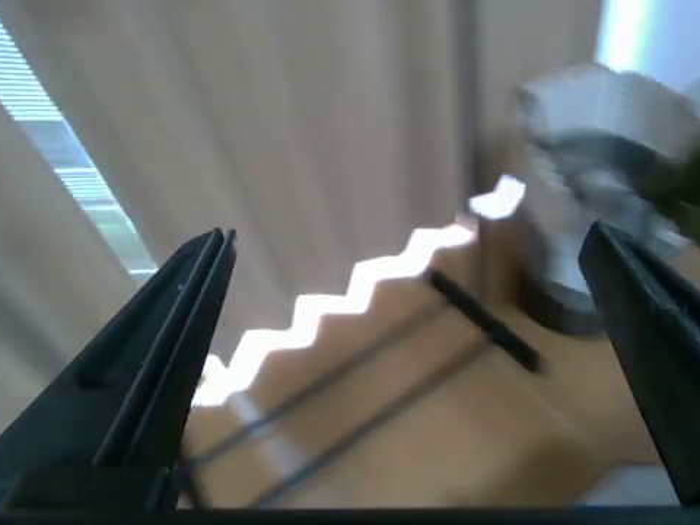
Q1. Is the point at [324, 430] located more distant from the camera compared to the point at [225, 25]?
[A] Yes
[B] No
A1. A

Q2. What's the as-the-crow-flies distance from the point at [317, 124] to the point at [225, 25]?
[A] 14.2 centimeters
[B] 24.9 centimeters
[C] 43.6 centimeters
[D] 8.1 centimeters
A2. B

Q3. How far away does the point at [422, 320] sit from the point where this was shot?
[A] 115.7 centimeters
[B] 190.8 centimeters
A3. A

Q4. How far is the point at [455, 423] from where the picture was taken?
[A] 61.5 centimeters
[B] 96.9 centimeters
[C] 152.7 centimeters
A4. B

